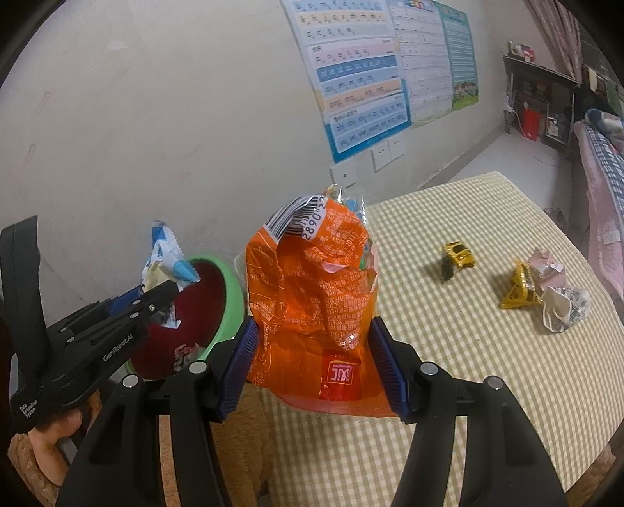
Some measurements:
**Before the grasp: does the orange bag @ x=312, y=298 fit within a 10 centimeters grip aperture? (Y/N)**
Y

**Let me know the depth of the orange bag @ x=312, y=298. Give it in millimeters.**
103 millimeters

